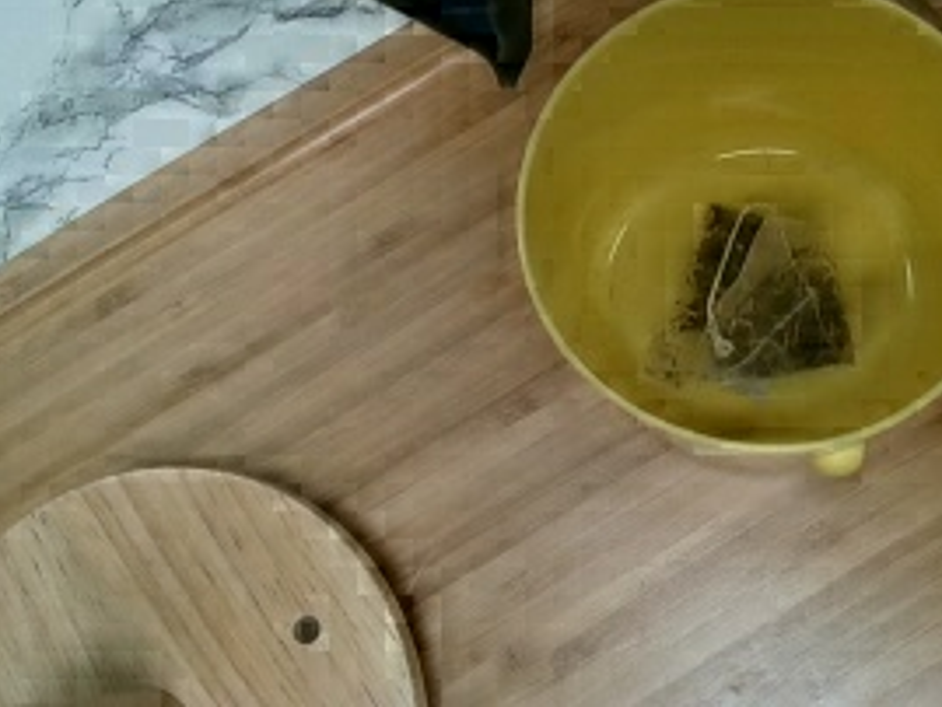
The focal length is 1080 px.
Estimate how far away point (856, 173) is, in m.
0.295
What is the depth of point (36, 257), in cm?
34.6
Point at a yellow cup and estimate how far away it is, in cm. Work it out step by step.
Position in the image: (775, 92)
Opposite edges: (660, 429), (888, 3)
Size in pixels = √((888 - 660)² + (429 - 3)²) = 483 px
Physical size ≈ 12.0 cm
Depth = focal length · physical size / size in pixels = 1080 · 12.0 / 483 = 26.8 cm
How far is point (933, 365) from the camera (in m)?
0.239
